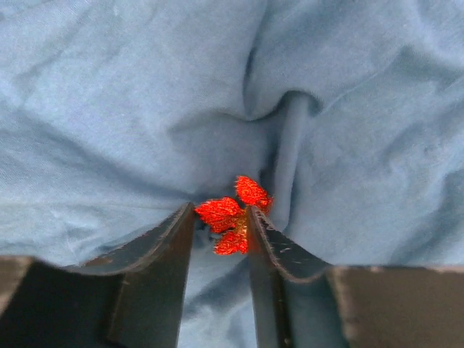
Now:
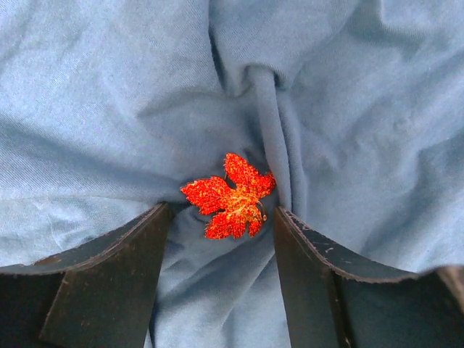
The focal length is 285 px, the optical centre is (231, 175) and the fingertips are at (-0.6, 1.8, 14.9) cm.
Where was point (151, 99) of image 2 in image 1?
[184, 117]
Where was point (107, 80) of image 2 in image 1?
[140, 94]
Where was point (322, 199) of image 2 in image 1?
[352, 216]
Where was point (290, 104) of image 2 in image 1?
[324, 129]
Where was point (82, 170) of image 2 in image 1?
[104, 180]
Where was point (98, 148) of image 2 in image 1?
[121, 155]
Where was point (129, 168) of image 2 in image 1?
[148, 178]
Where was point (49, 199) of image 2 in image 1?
[68, 207]
